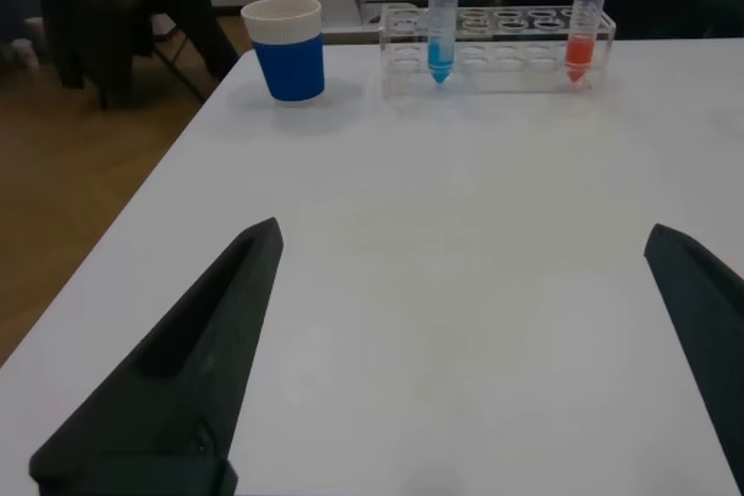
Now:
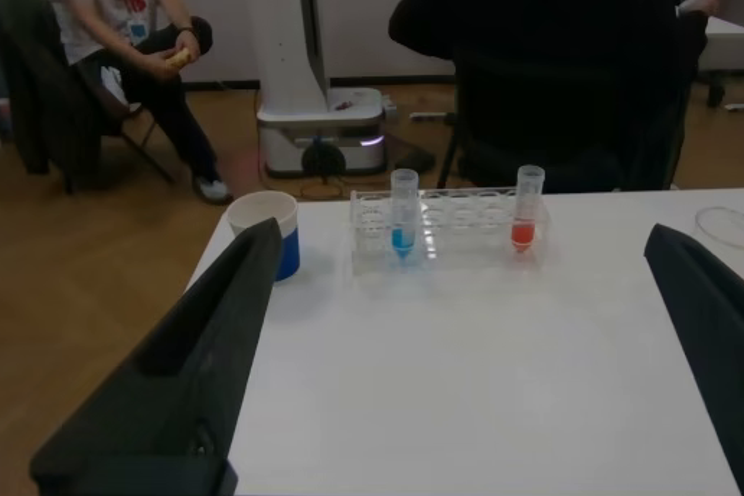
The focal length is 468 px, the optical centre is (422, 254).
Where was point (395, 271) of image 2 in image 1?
[432, 97]
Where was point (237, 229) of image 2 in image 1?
[253, 23]
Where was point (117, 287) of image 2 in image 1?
hidden
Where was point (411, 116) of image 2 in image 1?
hidden
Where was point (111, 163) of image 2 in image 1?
[144, 83]
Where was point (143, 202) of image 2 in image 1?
[175, 119]
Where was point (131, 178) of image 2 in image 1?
[164, 96]
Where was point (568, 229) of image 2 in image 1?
[630, 68]
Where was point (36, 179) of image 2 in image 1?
[72, 95]
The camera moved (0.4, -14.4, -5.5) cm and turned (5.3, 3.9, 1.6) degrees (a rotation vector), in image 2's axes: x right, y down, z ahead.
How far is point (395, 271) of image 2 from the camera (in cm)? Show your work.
In image 1: (432, 97)
Lens distortion: small
Corrected for the turn = (432, 97) rotated by (-5.3, -3.9, -1.6) degrees = (397, 144)
Shift in y = 144 - 271 = -127 px
Pixels from centre = 144 - 254 = -110 px
Depth = (focal length * move down - pixels from centre * move ahead) / shift = (468 * (-14.4) - (-110) * (-5.5)) / (-127) = (-6739.2 - 605) / (-127) = -7344.2 / (-127) = 57.8 cm
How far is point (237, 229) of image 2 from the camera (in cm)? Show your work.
In image 1: (253, 23)
Lens distortion: small
Corrected for the turn = (253, 23) rotated by (-5.3, -3.9, -1.6) degrees = (218, 74)
Shift in y = 74 - 229 = -155 px
Pixels from centre = 74 - 254 = -180 px
Depth = (focal length * move down - pixels from centre * move ahead) / shift = (468 * (-14.4) - (-180) * (-5.5)) / (-155) = (-6739.2 - 990) / (-155) = -7729.2 / (-155) = 49.9 cm
